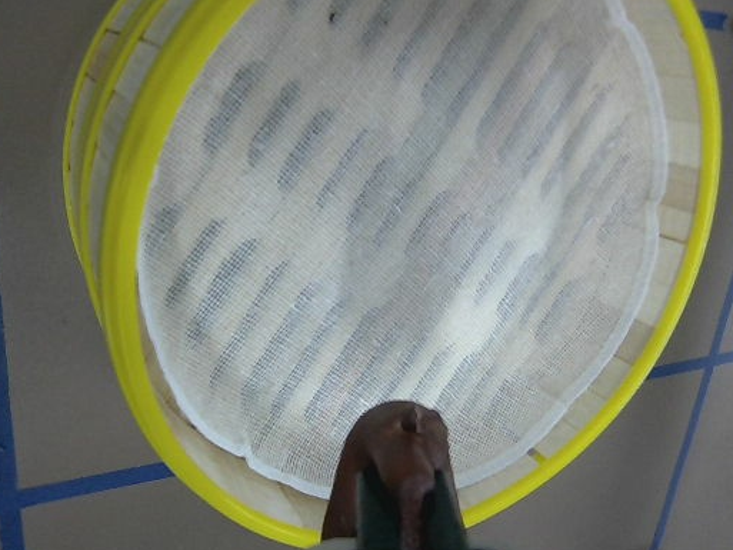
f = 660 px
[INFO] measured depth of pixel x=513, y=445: 11.0 in
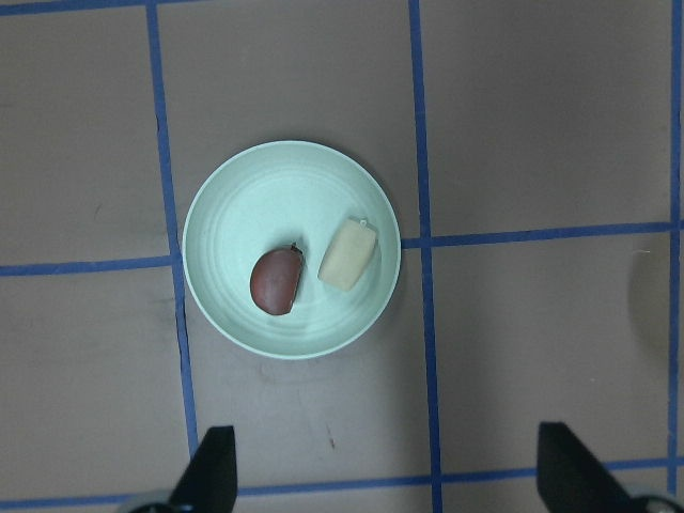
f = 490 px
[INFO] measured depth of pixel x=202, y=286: 18.2 in
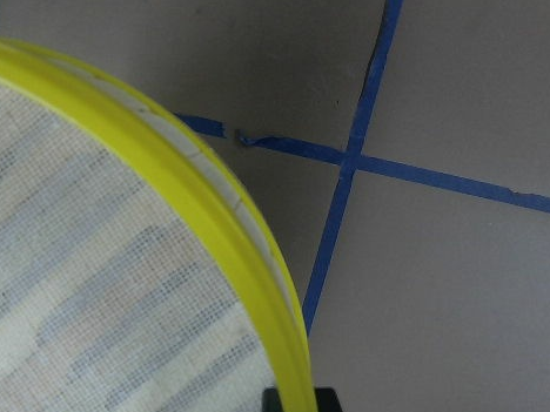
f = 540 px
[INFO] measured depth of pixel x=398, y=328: 15.2 in
